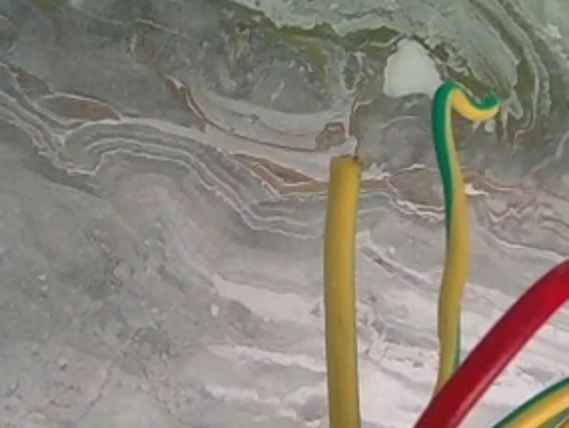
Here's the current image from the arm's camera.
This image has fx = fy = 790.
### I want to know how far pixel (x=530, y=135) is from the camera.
Around 240 mm

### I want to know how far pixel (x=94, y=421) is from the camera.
Around 180 mm

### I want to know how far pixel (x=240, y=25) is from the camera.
Around 206 mm

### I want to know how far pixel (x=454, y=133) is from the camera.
Around 228 mm

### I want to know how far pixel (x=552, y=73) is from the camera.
Around 246 mm

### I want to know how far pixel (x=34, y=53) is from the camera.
Around 185 mm

